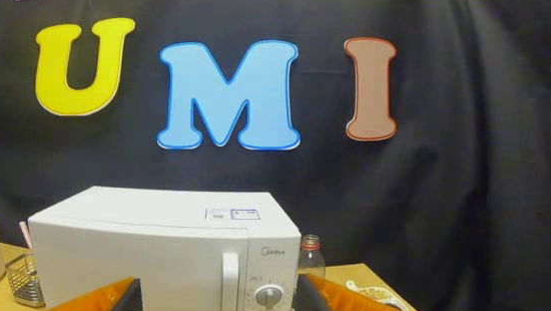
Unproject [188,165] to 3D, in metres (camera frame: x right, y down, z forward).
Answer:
(-0.208, 0.027, 0.772)

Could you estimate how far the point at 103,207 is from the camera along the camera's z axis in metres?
0.47

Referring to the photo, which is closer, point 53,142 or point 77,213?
point 77,213

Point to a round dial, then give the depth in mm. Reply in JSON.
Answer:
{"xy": [267, 296], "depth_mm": 421}

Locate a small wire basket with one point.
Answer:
(25, 277)

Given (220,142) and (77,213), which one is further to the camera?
(220,142)

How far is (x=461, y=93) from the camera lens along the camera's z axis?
769 mm

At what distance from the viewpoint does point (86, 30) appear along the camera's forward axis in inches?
29.16

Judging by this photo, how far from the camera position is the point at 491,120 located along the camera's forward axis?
703 mm

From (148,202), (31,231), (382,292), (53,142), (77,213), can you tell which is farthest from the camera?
(53,142)

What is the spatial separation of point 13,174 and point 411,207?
43.75 inches

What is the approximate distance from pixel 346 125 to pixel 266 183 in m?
0.25

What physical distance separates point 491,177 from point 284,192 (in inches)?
21.11

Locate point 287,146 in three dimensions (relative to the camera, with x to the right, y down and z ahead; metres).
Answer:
(0.028, -0.023, 0.786)

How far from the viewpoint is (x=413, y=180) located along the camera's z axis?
0.82 m

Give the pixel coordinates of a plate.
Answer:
(379, 296)

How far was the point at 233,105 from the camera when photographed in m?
0.77

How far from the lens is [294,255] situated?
42.7 cm

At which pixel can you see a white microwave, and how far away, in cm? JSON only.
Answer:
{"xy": [173, 264], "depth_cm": 39.8}

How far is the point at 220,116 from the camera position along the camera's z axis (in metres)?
0.77

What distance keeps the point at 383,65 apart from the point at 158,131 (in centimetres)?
60.3

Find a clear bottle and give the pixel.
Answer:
(309,269)
